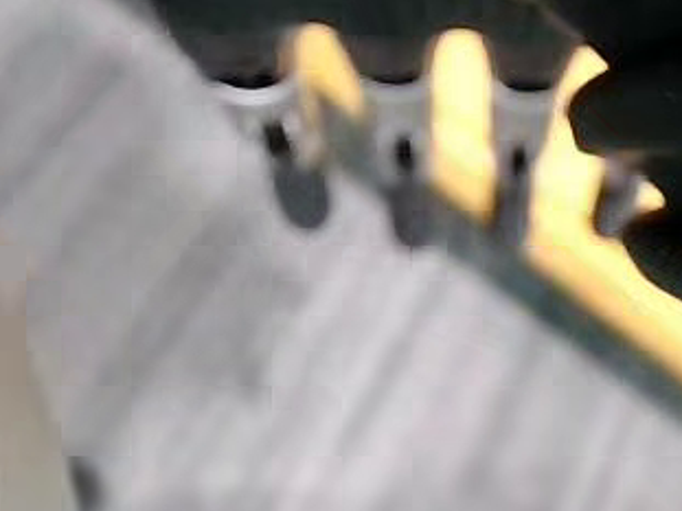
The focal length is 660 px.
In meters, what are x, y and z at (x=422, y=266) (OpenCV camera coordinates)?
(0.073, 0.011, 0.596)

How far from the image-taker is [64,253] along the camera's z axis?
20.43 inches

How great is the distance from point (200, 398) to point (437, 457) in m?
0.20

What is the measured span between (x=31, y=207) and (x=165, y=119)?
12.0 centimetres

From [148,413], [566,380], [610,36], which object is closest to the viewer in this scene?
[610,36]

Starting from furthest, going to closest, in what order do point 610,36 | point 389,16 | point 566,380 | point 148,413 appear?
point 566,380 → point 148,413 → point 389,16 → point 610,36

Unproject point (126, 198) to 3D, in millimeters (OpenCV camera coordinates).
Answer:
(-159, -39, 544)

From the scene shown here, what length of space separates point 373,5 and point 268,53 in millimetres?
27

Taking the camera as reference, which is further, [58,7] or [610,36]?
[58,7]

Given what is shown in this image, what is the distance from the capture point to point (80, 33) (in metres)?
0.57

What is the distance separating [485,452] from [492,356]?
0.291 ft

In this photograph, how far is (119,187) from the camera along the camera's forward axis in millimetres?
545

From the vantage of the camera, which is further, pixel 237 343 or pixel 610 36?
pixel 237 343

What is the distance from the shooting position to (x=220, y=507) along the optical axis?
0.49 meters

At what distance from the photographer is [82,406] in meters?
0.49

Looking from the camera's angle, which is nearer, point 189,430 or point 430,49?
point 430,49

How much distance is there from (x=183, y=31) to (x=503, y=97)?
0.208 ft

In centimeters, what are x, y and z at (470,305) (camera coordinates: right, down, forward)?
(11.9, 4.6, 59.9)

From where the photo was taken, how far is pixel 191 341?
0.52 metres

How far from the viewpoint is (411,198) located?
7.19 inches

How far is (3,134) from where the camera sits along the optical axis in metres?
0.53

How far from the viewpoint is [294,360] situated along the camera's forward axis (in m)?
0.54

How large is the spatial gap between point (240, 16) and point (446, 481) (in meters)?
0.50
